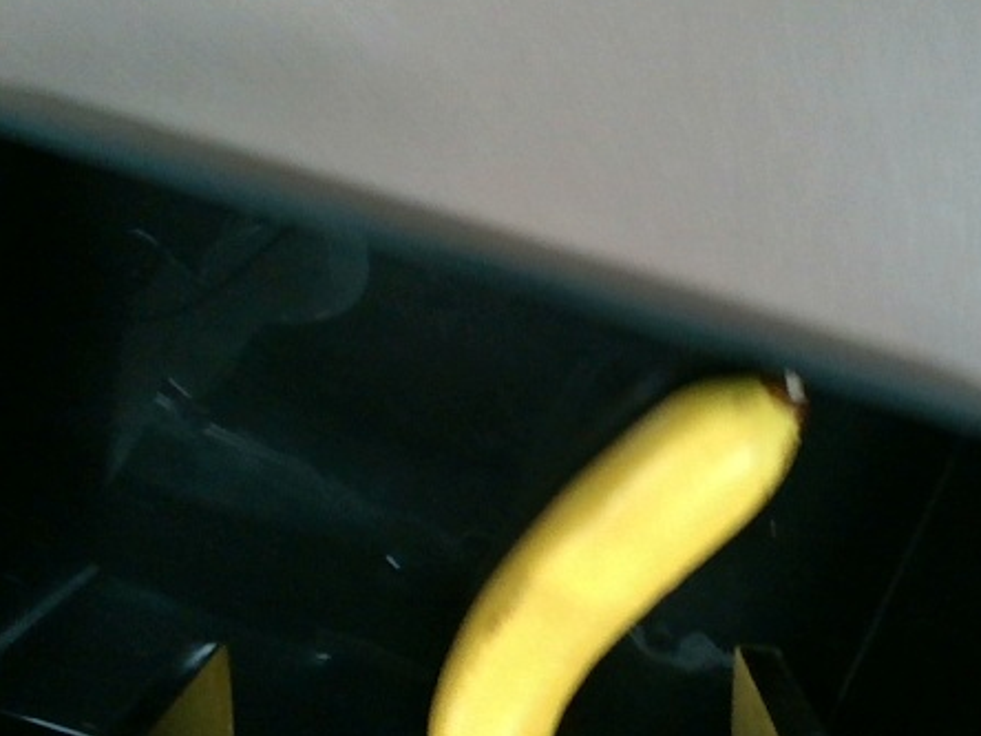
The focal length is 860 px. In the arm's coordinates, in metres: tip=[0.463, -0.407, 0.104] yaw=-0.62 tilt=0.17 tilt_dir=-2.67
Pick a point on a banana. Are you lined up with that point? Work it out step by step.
Banana: at (597, 560)
Spot straight below the gripper: (529, 485)
Offset right in the image ≈ 0.022 m
Offset up in the image ≈ -0.005 m
Image right, in the arm's axes = (cos(yaw), sin(yaw)) = (cos(-0.62), sin(-0.62)) = (0.814, -0.581)
Image up, in the arm's axes = (-sin(yaw), cos(yaw)) = (0.581, 0.814)
Move = offset right × image right + offset up × image up = 0.022 × (0.814, -0.581) + (-0.005) × (0.581, 0.814) = (0.015, -0.017) m
Goal = tip + move = (0.463, -0.407) + (0.015, -0.017) = (0.478, -0.424) m
Distance to move = √(0.015² + (-0.017)²) = 0.023 m
Lined up (within 0.02 m)? 0.023 ≥ 0.02, so no
